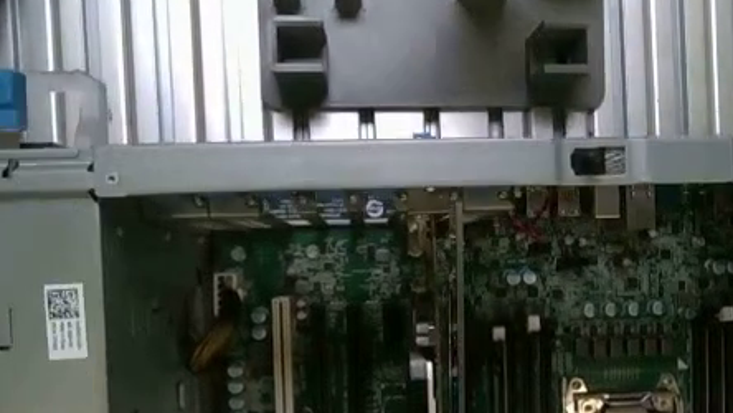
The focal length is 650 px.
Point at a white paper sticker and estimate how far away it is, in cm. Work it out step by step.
Pixel: (63, 299)
Endpoints: (63, 285), (68, 359)
Apparent span = sqrt((68 - 63)^2 + (359 - 285)^2) = 74 px
True span ≈ 2.5 cm
Depth = focal length * true span / apparent span = 650 * 2.5 / 74 = 22.0 cm
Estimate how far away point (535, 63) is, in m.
0.39
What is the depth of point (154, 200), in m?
0.25
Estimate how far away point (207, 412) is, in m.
0.35
